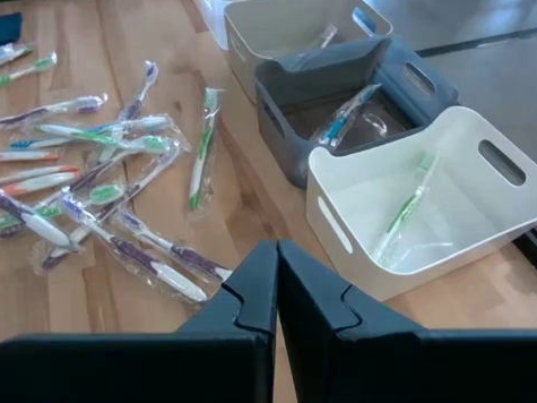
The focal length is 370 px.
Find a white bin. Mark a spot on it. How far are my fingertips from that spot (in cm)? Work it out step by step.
Where the fingertips would meet: at (283, 258), depth ≈ 10.9 cm
White bin: at (477, 209), depth ≈ 38.9 cm
Ahead = object depth - fingertip depth = 38.9 - 10.9 = 28.0 cm
Right of the fingertips ≈ 23.5 cm
Down from the fingertips ≈ -0.3 cm
Total distance = sqrt(ahead^2 + right^2 + down^2) = sqrt(28.0^2 + 23.5^2 + (-0.3)^2) = 36.6 cm
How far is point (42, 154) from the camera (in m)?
0.424
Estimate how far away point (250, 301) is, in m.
0.067
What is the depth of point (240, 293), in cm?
7.0
